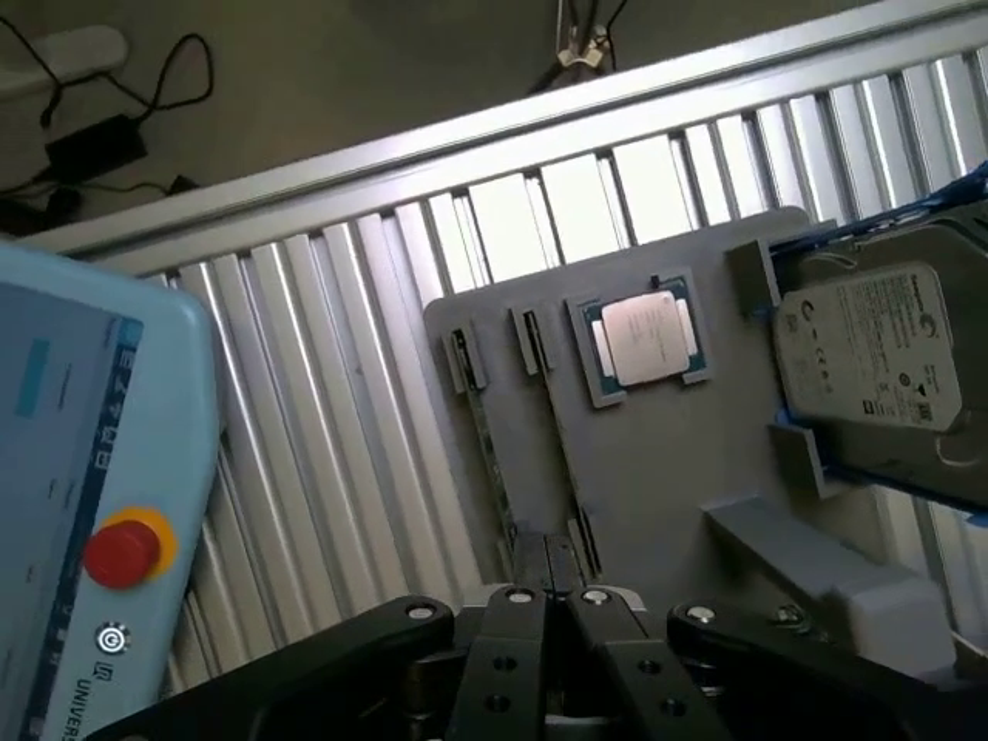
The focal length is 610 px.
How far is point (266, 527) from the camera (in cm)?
32.9
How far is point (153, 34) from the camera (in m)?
1.143
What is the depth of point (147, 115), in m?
1.147
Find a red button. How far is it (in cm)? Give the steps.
Pixel: (121, 554)
Endpoints: (99, 531), (144, 577)
Span in pixels = sqrt((144 - 99)^2 + (577 - 531)^2) = 64 px
True span: about 2.9 cm
Distance = focal length * true span / span in pixels = 610 * 2.9 / 64 = 27.6 cm
